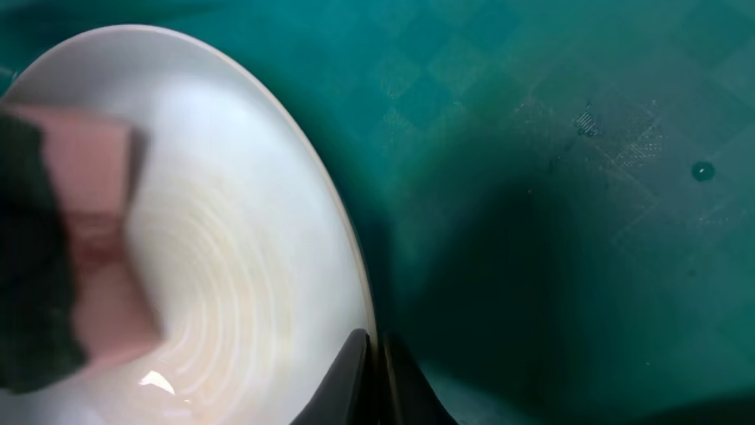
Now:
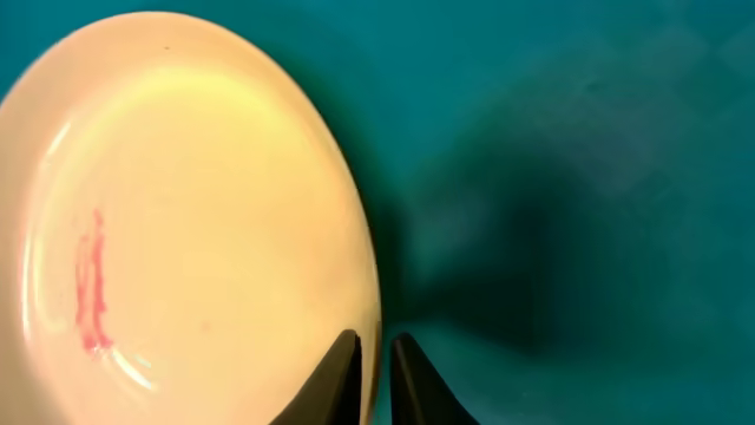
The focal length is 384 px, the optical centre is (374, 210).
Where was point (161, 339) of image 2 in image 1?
out of view
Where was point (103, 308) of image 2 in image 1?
out of view
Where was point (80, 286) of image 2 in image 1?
out of view
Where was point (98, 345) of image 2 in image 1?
out of view
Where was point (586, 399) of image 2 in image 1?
out of view
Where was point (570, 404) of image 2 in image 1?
out of view
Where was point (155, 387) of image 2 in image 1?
out of view
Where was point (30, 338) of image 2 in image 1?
out of view
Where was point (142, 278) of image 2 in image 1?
out of view
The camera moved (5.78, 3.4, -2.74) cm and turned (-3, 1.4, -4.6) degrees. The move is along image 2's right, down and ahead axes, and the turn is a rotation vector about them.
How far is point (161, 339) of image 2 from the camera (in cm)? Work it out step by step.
In image 1: out of view, so can't triangulate
Depth ≈ 13.2 cm
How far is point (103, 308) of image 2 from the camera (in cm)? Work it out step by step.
In image 1: out of view, so can't triangulate
Depth ≈ 14.2 cm
